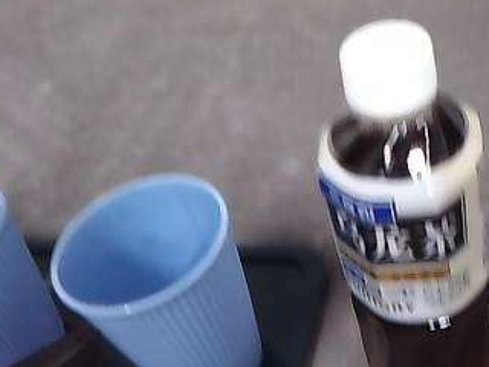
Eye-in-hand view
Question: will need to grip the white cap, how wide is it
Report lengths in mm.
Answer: Around 28 millimeters across.

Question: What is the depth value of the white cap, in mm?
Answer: It's roughly 214 millimeters from the lens.

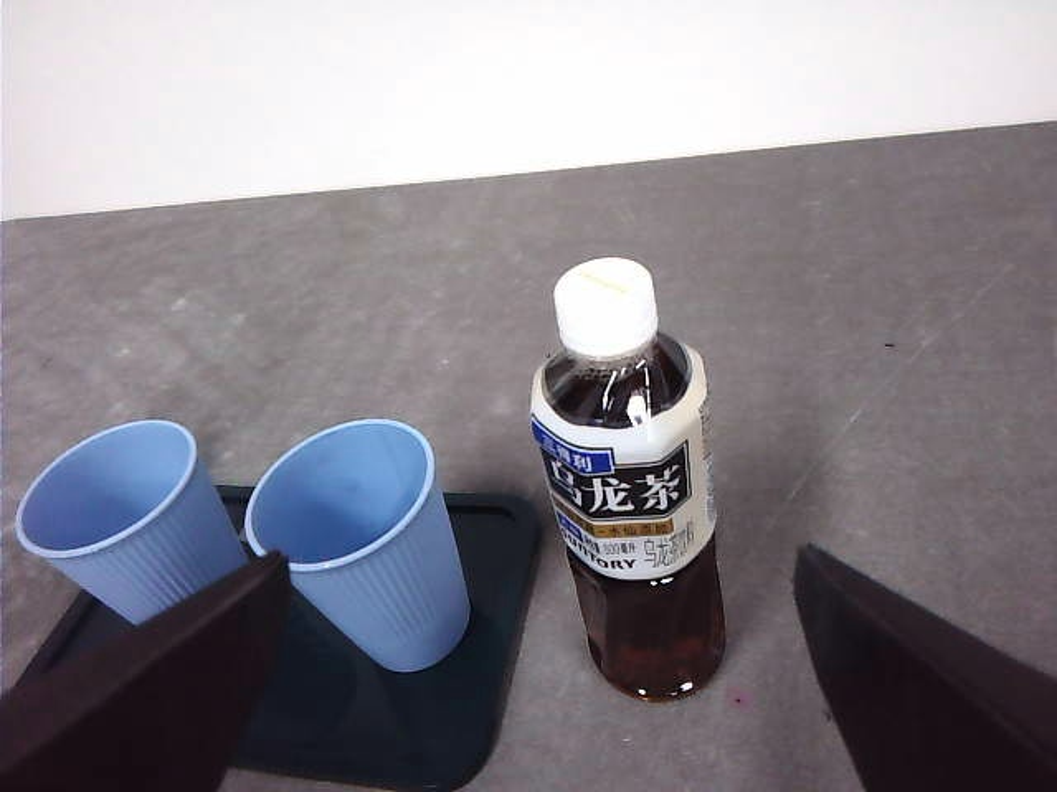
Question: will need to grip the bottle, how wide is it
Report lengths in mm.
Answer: Around 54 millimeters across.

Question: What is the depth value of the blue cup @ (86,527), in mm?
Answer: It's roughly 368 millimeters from the lens.

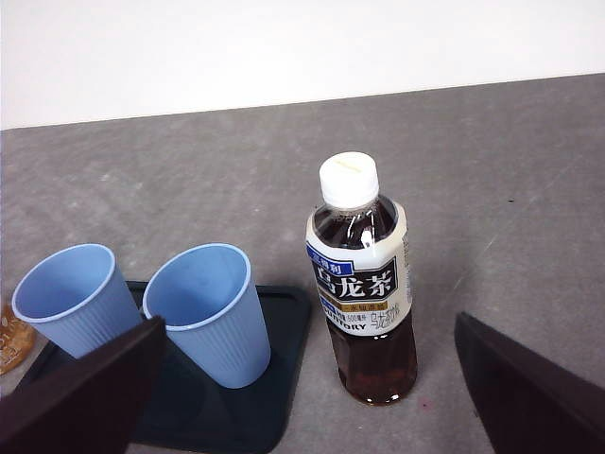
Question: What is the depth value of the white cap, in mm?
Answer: It's roughly 217 millimeters from the lens.

